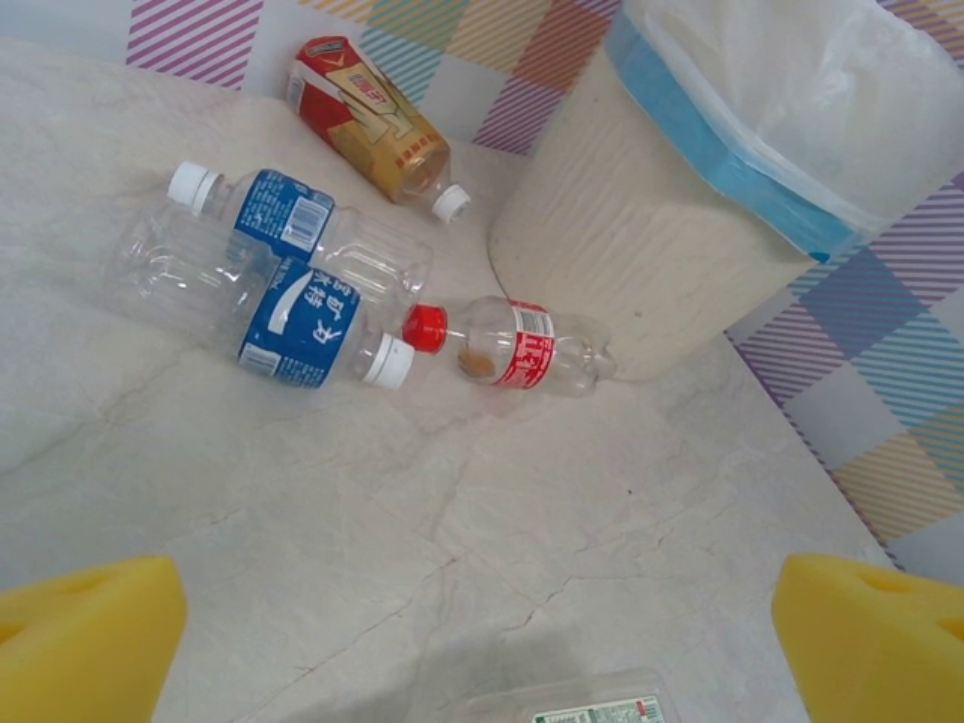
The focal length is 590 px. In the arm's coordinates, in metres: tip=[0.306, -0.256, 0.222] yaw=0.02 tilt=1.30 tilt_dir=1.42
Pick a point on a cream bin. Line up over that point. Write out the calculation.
Cream bin: pixel (648, 226)
Spot straight below the gripper: below the image
Gap right in the image ≈ 0.167 m
Gap up in the image ≈ 0.309 m
Image right, in the arm's axes = (cos(yaw), sin(yaw)) = (cos(0.02), sin(0.02)) = (1.000, 0.020)
Image up, in the arm's axes = (-sin(yaw), cos(yaw)) = (-0.020, 1.000)
Move = gap right × image right + gap up × image up = 0.167 × (1.000, 0.020) + 0.309 × (-0.020, 1.000) = (0.161, 0.312) m
New position = tip + move = (0.306, -0.256) + (0.161, 0.312) = (0.467, 0.056) m
Distance to move = √(0.161² + 0.312²) = 0.351 m
Lined up to begin with (within 0.02 m)? 0.351 ≥ 0.02, so no
